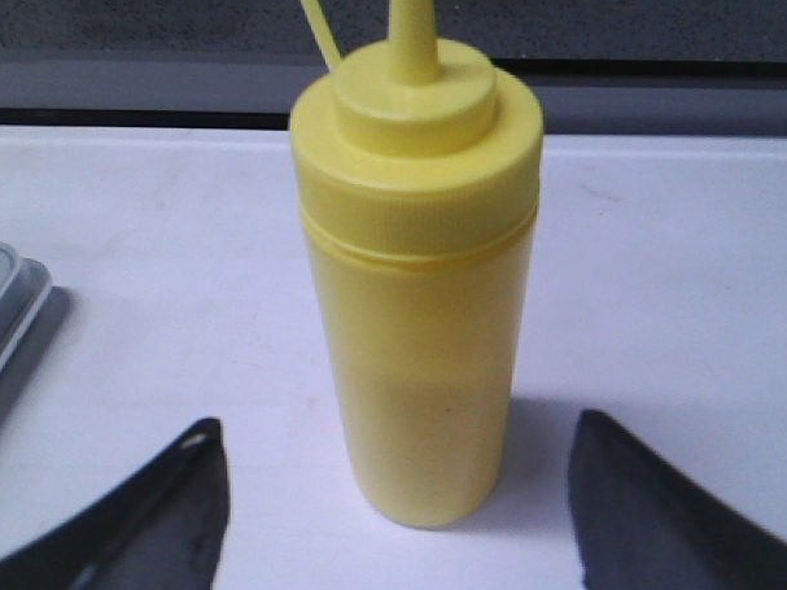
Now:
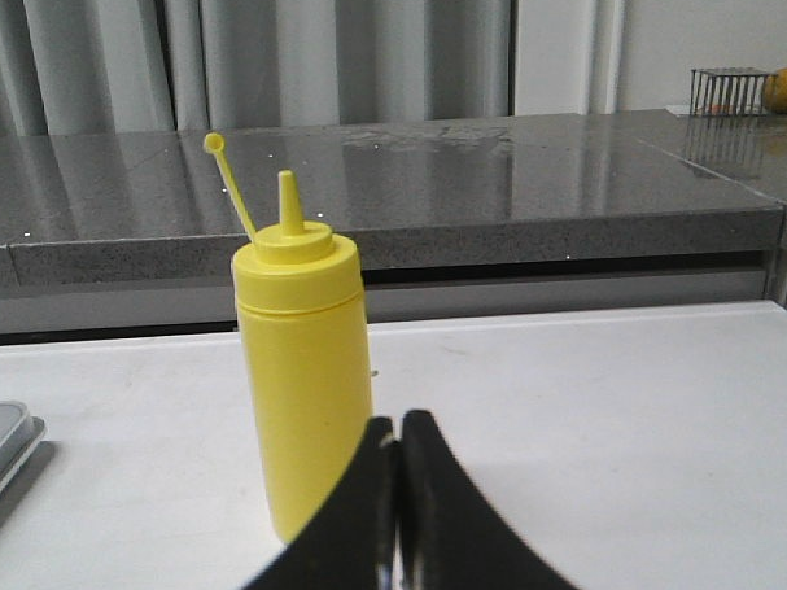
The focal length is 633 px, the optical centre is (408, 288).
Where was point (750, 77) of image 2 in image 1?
out of view
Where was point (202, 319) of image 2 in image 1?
[252, 110]
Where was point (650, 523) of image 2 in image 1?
out of view
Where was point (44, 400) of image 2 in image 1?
[53, 220]
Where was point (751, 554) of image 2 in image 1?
out of view
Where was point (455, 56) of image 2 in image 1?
out of view
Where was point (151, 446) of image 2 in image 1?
[190, 312]
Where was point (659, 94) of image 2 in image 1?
out of view
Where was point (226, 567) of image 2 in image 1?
[293, 537]
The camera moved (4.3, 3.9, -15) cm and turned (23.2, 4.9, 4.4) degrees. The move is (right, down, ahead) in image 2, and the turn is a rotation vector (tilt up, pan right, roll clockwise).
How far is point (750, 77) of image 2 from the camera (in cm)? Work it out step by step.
In image 1: out of view, so can't triangulate
Estimated depth ≈ 94.6 cm
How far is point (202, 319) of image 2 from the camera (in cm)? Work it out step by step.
In image 1: (252, 110)
Lens distortion: small
Without the rotation = (252, 110) rotated by (-23.2, -4.9, -4.4) degrees = (194, 385)
Shift in y = 385 - 319 = 66 px
Pixels from centre = 385 - 288 = 97 px
Depth = (focal length * move down - pixels from centre * move ahead) / shift = (633 * 3.9 - 97 * (-15)) / 66 = (2468.7 - (-1455)) / 66 = 3923.7 / 66 = 59.4 cm
